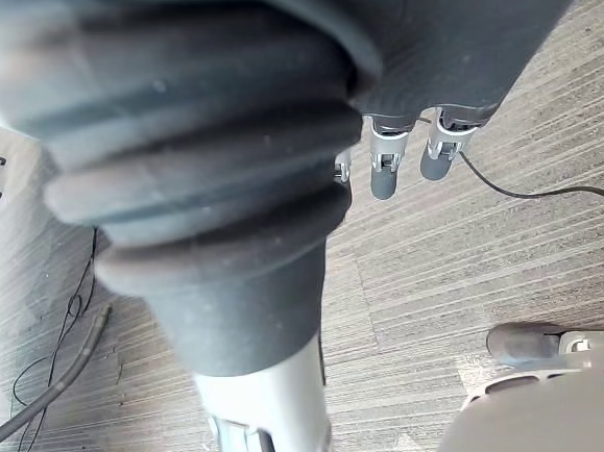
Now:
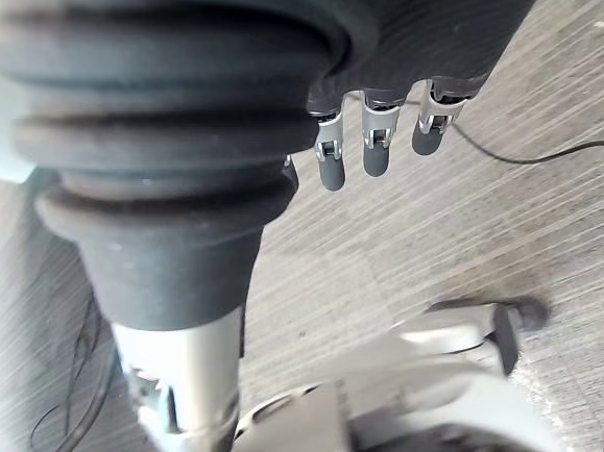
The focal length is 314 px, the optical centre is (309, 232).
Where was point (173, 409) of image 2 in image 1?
moved
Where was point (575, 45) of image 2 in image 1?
[590, 85]
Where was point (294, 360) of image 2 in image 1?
hidden
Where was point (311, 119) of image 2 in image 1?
on the gripper
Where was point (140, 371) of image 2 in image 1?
moved
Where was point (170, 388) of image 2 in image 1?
moved
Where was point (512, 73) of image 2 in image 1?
[525, 104]
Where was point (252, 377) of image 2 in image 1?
hidden
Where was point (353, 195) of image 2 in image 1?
hidden
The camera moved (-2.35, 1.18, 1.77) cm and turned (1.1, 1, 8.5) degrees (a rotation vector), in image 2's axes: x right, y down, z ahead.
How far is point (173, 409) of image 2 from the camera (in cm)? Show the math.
Match in image 1: it moved, so can't triangulate
Depth by eye ~ 9.1 cm
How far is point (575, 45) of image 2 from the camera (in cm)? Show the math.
Match in image 1: (590, 85)
Lens distortion: small
With the camera's turn undone = (590, 85) rotated by (-1.1, -1, -8.5) degrees = (554, 56)
Shift in x = 554 - 575 = -21 px
Pixels from centre = 554 - 309 = 245 px
Depth = (focal length * move right - pixels from centre * move ahead) / shift = (314 * (-2.35) - 245 * 1.77) / (-21) = (-737.9 - 433.65) / (-21) = -1171.55 / (-21) = 55.8 cm
